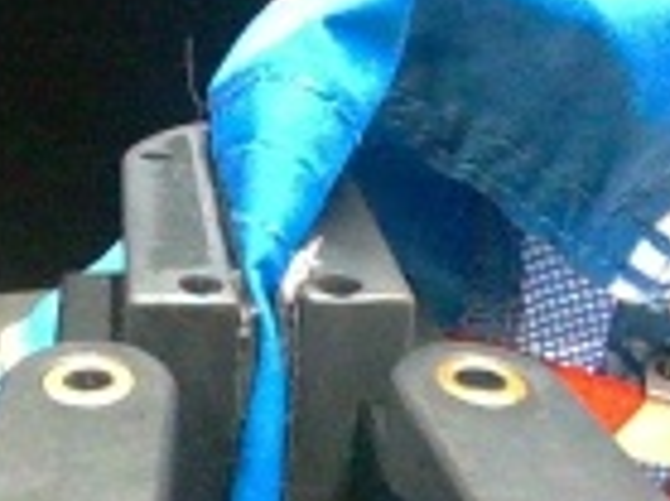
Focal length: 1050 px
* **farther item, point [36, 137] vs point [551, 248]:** Point [36, 137]
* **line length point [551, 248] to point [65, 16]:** 130.6 centimeters
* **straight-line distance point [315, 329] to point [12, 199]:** 148.3 centimeters
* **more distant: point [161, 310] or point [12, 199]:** Point [12, 199]
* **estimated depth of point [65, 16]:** 134.2 centimeters
